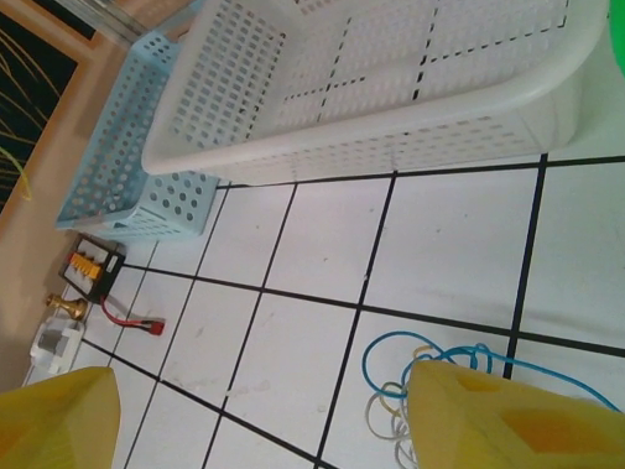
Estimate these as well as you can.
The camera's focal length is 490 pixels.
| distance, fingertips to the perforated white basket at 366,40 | 41 centimeters |
